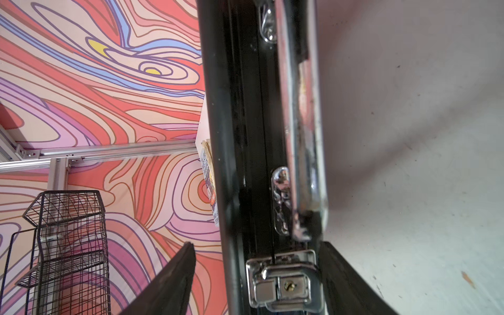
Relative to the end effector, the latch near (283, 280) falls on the right.
